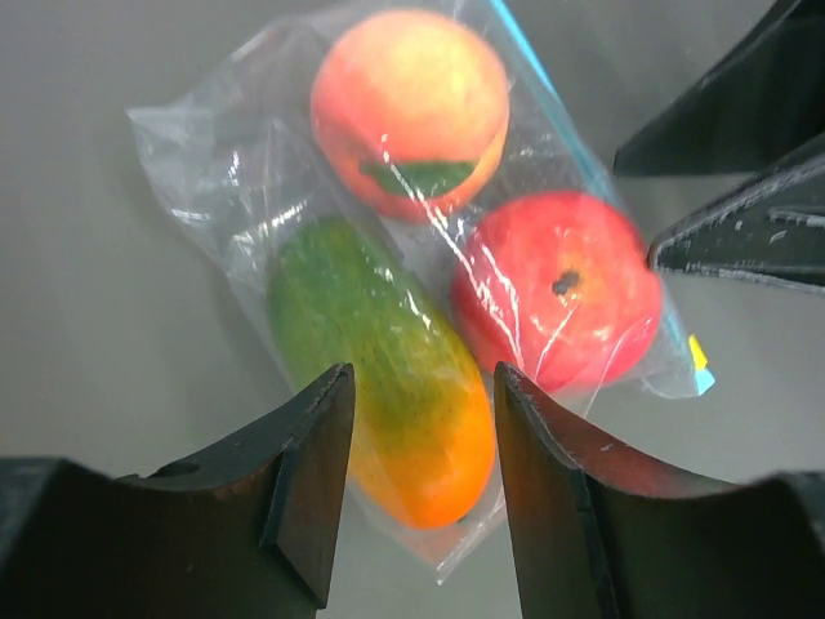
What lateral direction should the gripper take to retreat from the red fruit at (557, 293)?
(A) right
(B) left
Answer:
B
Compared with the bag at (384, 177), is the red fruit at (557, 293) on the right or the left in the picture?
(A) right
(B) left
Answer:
A
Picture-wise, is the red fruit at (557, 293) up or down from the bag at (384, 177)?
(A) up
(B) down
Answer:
B
